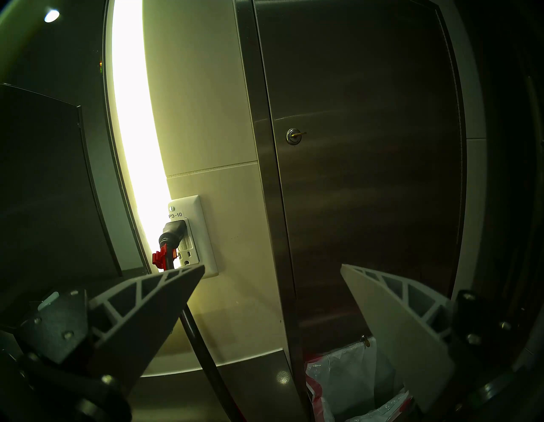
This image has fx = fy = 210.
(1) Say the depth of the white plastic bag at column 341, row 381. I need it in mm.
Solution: 508 millimetres
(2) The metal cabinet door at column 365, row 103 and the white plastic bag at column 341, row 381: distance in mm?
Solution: 672 millimetres
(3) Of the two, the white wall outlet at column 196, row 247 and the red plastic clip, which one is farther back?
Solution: the white wall outlet
